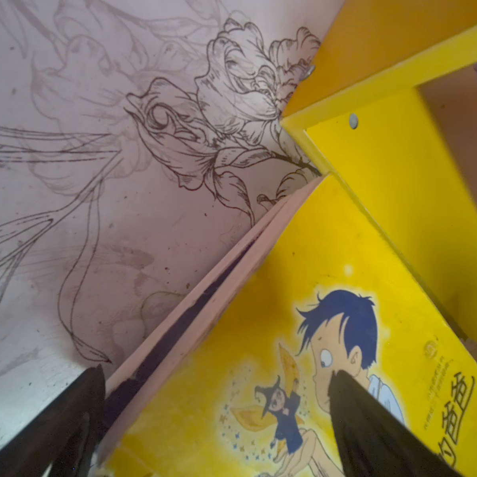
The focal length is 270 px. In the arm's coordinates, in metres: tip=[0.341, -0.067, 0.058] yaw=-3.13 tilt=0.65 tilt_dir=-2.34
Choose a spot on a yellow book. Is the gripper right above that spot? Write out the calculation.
Yellow book: at (317, 305)
Where the gripper would land: (206, 380)
Error right in the picture ~ 0.055 m
Error up in the picture ~ 0.019 m
Picture right, in the arm's axes = (cos(yaw), sin(yaw)) = (cos(-3.13), sin(-3.13)) = (-1.000, -0.012)
Picture up, in the arm's axes = (-sin(yaw), cos(yaw)) = (0.012, -1.000)
Move = error right * picture right + error up * picture up = 0.055 * (-1.000, -0.012) + 0.019 * (0.012, -1.000) = (-0.055, -0.020) m
Goal = tip + move = (0.341, -0.067) + (-0.055, -0.020) = (0.286, -0.087) m
Distance to move = sqrt((-0.055)**2 + (-0.020)**2) = 0.059 m
Lined up (within 0.02 m)? 0.059 >= 0.02, so no
